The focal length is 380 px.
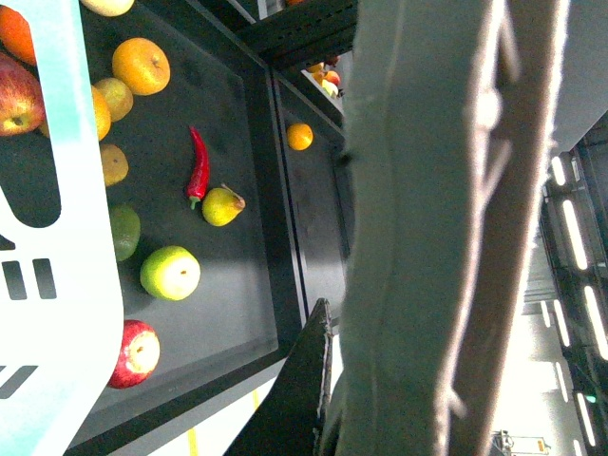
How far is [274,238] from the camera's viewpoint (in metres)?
0.859

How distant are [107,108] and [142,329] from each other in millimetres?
279

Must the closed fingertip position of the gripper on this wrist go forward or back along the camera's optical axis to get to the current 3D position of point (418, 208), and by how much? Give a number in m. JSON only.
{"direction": "back", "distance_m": 0.051}

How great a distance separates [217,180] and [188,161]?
80 mm

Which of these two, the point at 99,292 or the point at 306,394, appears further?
the point at 99,292

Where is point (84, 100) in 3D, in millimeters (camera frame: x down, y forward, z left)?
(-62, 178, 104)

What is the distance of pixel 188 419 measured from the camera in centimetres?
48.7

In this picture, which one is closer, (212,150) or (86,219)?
(86,219)

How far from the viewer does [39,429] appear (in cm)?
15.9

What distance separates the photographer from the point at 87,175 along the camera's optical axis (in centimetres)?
18.5

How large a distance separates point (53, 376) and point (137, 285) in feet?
1.169

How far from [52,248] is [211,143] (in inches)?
23.11

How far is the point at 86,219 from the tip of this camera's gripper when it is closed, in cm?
15.6

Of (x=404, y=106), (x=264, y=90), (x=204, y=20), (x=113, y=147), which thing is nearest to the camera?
(x=404, y=106)

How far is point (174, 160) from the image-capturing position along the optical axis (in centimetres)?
65.0

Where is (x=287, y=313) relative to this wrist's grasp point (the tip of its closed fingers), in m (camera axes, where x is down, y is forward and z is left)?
(0.160, 0.730, 0.044)

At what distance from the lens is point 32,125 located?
1.317 feet

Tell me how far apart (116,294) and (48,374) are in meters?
0.053

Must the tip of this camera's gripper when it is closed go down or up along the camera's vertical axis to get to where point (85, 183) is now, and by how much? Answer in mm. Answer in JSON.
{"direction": "up", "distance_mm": 45}

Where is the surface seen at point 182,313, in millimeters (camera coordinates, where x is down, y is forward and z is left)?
(129, 596, 190)

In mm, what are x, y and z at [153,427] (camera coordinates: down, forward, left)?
(233, 445, 177)

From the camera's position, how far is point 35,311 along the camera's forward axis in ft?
0.702

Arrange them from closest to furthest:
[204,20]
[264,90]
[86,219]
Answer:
1. [86,219]
2. [204,20]
3. [264,90]

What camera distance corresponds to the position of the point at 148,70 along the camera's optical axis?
22.09 inches

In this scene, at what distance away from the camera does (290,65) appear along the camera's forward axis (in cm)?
96.8

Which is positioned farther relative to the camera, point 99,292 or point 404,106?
point 99,292

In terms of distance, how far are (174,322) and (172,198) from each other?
20.3 centimetres
